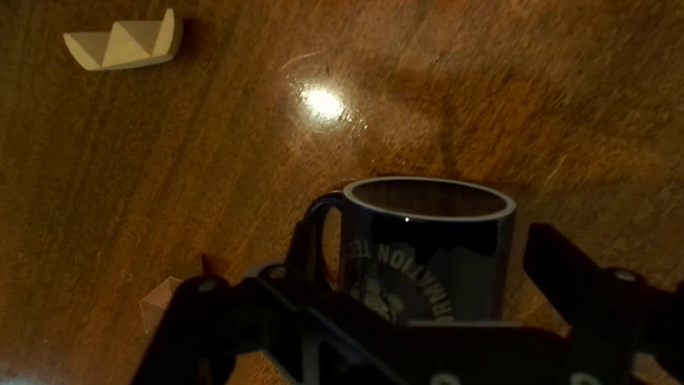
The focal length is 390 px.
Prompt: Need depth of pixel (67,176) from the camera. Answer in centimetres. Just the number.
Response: 28.2

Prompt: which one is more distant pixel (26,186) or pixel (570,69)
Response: pixel (26,186)

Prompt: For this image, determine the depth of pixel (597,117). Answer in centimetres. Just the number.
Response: 20.2

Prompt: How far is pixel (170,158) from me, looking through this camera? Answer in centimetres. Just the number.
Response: 26.1

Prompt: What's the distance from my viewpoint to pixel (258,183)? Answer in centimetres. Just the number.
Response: 25.2

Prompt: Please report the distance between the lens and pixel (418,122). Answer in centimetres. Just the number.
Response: 22.2

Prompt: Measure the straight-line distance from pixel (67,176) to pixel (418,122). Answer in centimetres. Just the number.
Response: 25.0

